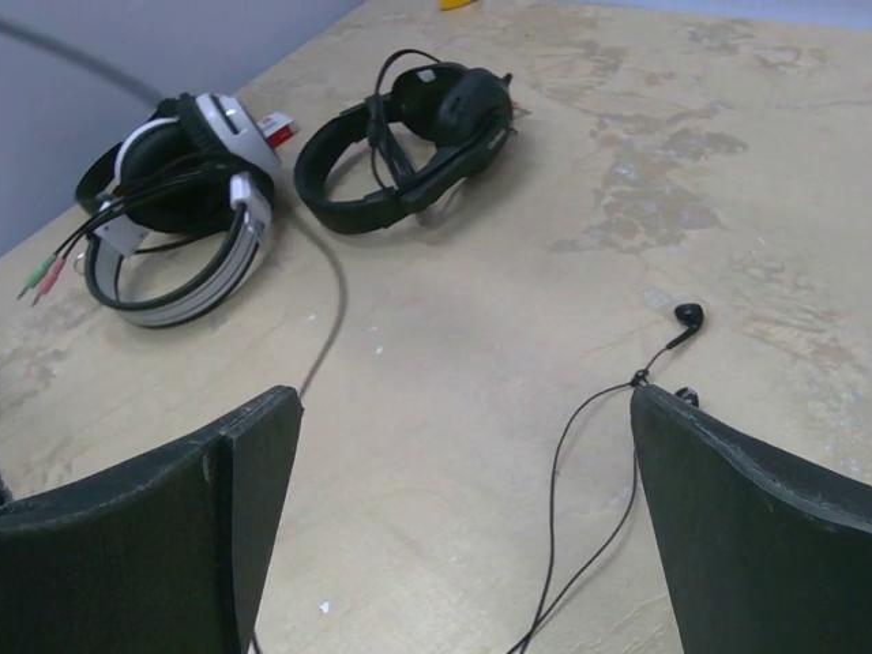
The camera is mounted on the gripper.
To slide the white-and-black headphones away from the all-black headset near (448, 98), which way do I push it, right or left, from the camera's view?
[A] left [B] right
A
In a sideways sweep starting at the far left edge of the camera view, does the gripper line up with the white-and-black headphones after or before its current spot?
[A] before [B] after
A
